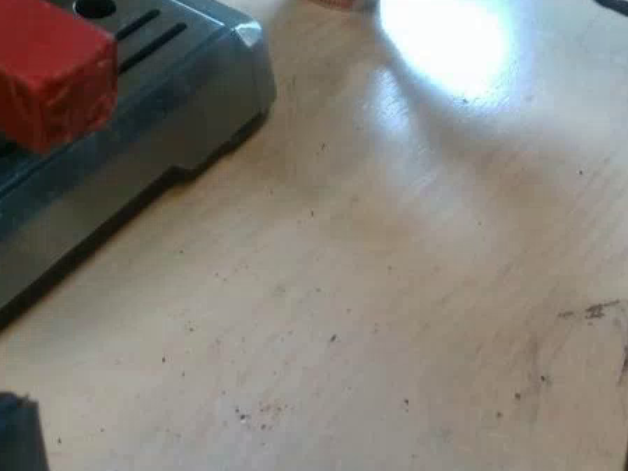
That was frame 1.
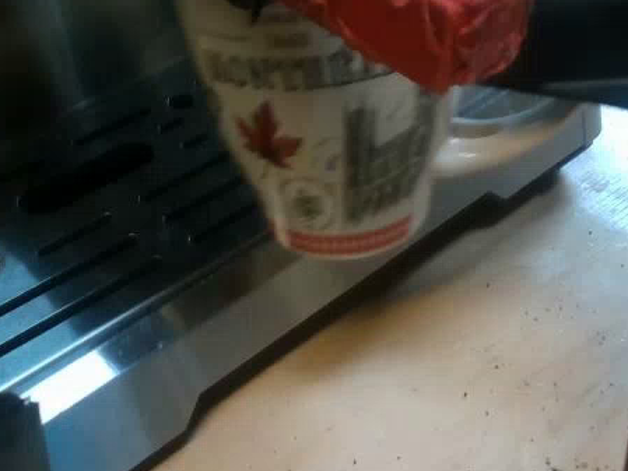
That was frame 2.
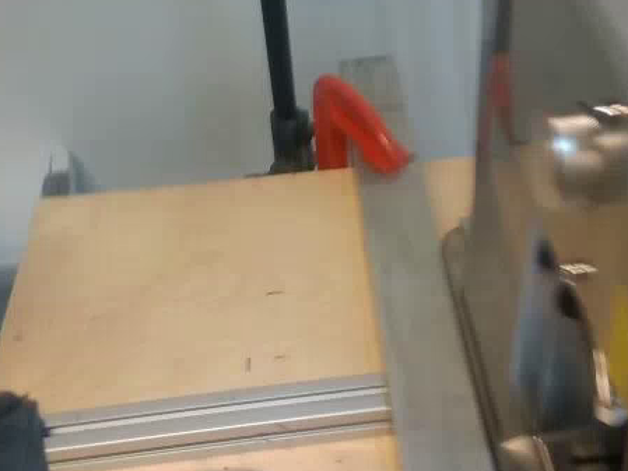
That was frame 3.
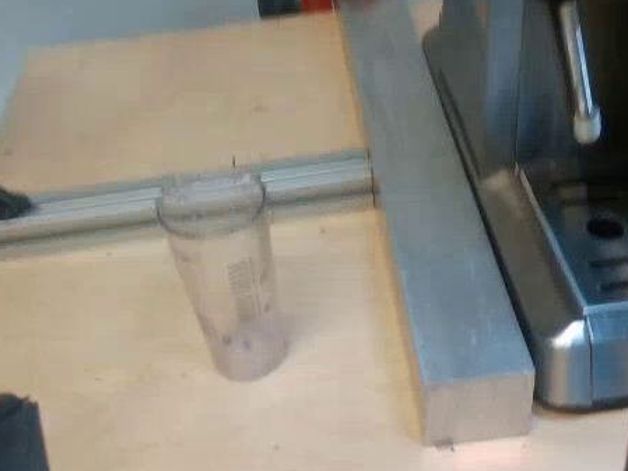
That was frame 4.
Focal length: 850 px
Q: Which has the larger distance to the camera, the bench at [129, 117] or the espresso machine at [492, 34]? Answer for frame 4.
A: bench
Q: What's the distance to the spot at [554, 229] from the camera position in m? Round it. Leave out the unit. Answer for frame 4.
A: 0.44
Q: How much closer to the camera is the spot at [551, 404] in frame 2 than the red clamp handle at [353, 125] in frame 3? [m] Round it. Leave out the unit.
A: 0.41
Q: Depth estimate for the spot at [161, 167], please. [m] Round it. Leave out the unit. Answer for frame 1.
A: 0.36
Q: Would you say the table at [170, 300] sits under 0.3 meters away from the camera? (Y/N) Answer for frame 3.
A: N
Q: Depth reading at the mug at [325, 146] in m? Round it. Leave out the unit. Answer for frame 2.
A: 0.21
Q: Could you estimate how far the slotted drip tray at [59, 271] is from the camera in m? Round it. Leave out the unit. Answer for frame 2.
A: 0.28
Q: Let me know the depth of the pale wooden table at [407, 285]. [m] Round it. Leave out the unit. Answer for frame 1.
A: 0.37
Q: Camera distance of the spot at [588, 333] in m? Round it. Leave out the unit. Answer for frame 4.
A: 0.39
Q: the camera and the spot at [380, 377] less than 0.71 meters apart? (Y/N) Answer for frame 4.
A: Y
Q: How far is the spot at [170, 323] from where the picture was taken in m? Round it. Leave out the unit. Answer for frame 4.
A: 0.49
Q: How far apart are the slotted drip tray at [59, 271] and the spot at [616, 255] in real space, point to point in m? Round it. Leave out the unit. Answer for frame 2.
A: 0.22
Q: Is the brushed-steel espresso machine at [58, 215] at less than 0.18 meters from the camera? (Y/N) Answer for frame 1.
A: N
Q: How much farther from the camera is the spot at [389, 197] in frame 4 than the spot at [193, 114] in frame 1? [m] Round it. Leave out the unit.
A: 0.11
